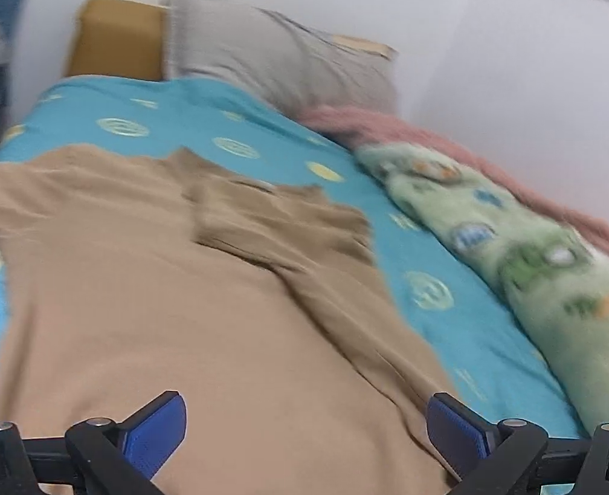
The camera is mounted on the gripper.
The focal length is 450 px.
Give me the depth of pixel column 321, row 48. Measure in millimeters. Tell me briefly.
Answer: 1103 mm, roughly.
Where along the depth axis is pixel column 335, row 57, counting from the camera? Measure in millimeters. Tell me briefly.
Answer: About 1128 mm.
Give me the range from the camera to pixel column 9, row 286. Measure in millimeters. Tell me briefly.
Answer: Somewhere near 273 mm.
